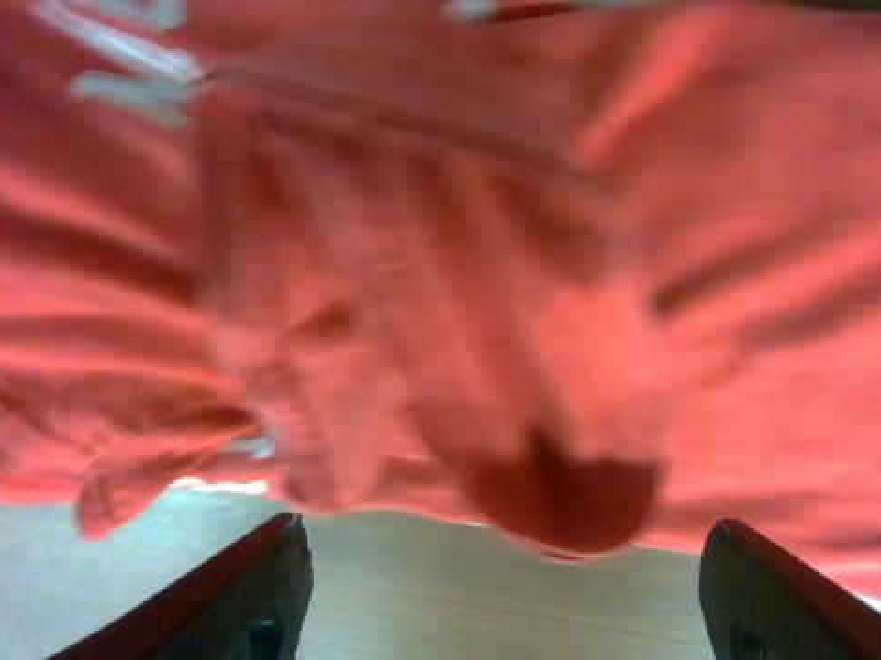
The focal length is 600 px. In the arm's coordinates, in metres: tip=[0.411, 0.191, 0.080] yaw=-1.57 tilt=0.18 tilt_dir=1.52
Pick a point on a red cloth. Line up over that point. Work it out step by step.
Red cloth: at (639, 360)
Going straight down, the gripper lands at: (559, 337)
Error right in the picture ≈ 0.023 m
Error up in the picture ≈ -0.004 m
Picture right, in the arm's axes = (cos(yaw), sin(yaw)) = (cos(-1.57), sin(-1.57)) = (0.001, -1.000)
Picture up, in the arm's axes = (-sin(yaw), cos(yaw)) = (1.000, 0.001)
Move = error right * picture right + error up * picture up = 0.023 * (0.001, -1.000) + (-0.004) * (1.000, 0.001) = (-0.004, -0.023) m
New position = tip + move = (0.411, 0.191) + (-0.004, -0.023) = (0.407, 0.168) m
Distance to move = sqrt((-0.004)^2 + (-0.023)^2) = 0.023 m
Lined up already (within 0.02 m)? 0.023 >= 0.02, so no
